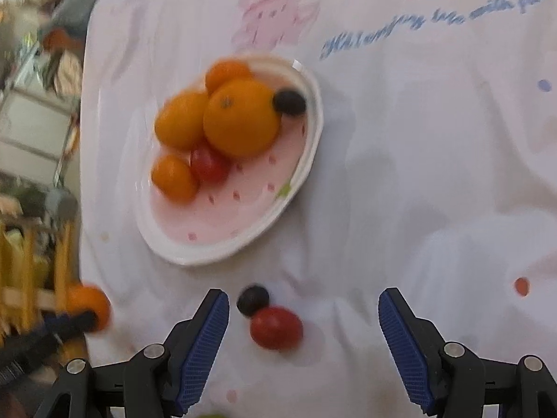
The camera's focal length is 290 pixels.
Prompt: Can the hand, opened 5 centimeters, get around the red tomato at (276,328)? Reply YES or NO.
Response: YES

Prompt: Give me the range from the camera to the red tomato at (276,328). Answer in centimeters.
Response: 16.7

